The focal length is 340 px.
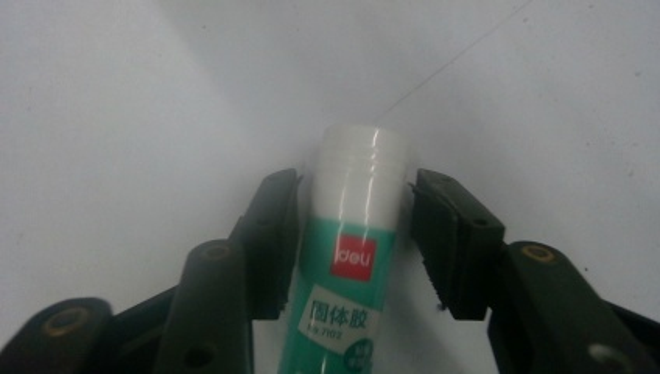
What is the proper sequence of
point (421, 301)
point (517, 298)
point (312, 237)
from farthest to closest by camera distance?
point (421, 301)
point (312, 237)
point (517, 298)

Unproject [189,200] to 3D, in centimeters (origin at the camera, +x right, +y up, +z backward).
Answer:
(-4.6, -0.4, -11.2)

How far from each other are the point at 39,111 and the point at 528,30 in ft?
0.565

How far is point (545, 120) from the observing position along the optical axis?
0.376 feet

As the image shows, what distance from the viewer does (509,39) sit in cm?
11.8

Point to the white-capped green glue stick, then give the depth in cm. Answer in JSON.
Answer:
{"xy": [354, 257], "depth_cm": 8.3}

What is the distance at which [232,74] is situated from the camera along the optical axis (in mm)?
117

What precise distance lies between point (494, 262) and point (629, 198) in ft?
0.256

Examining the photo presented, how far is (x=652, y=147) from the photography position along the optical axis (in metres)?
0.114

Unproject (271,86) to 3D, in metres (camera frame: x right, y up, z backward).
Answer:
(-0.020, 0.034, -0.116)

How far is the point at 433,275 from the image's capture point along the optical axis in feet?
0.271

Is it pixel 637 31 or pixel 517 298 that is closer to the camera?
pixel 517 298

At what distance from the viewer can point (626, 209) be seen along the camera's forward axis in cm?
11.1

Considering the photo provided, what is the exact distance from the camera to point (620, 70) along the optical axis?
0.117m

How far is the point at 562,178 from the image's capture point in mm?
112

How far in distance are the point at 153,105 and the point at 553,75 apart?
0.454 ft

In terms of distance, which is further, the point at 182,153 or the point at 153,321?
the point at 182,153

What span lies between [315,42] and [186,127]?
5.3 centimetres
